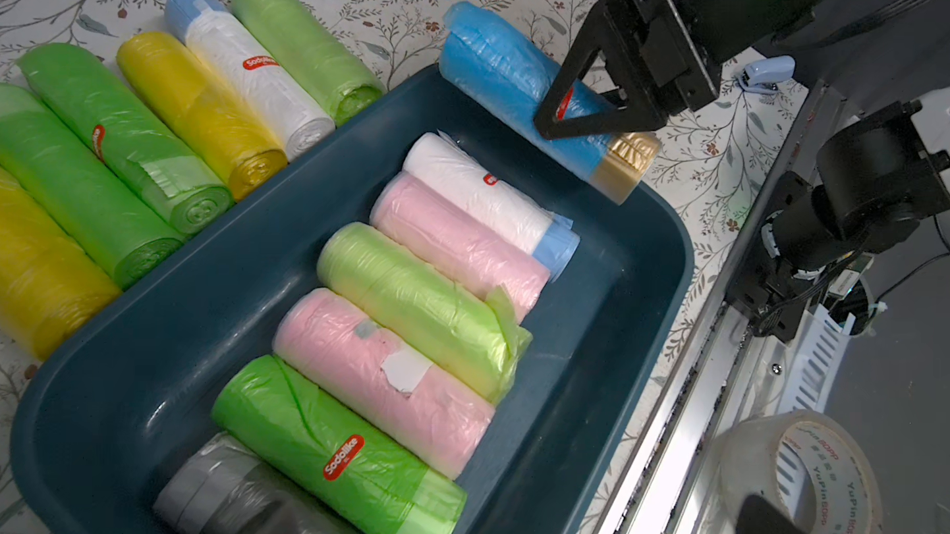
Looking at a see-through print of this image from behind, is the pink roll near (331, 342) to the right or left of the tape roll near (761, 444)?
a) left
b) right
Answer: b
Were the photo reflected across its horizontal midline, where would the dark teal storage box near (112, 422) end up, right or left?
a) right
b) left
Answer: b
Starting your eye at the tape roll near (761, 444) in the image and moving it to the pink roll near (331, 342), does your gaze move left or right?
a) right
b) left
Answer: b
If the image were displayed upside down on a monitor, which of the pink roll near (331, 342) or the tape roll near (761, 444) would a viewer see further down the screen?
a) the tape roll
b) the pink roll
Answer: b
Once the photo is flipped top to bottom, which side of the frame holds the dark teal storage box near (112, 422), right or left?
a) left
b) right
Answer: a
